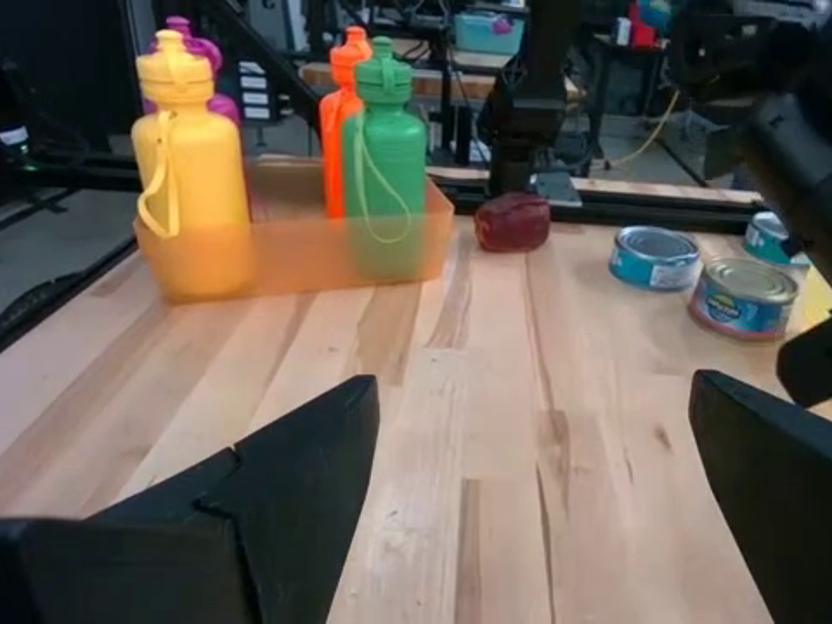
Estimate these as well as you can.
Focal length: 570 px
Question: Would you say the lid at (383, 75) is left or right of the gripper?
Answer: Left.

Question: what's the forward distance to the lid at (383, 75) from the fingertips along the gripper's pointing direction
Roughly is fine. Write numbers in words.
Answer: Thirty-nine centimetres.

